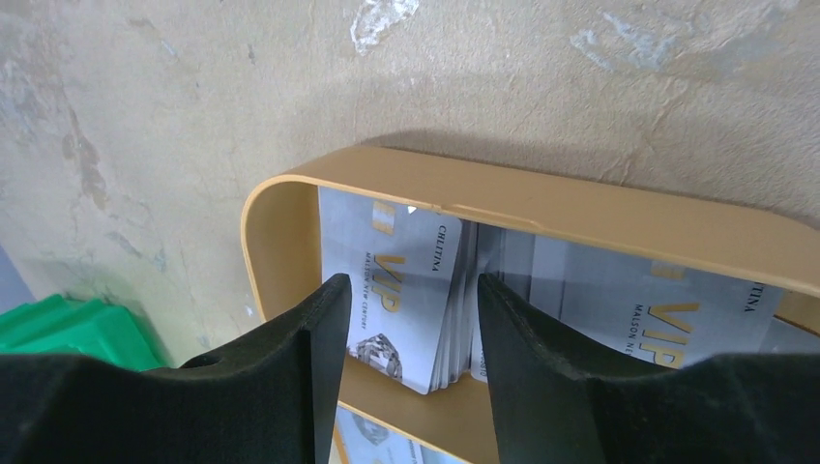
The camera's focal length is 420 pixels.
the yellow tray located at <746, 244> lateral offset from jaws: 7.5 cm right
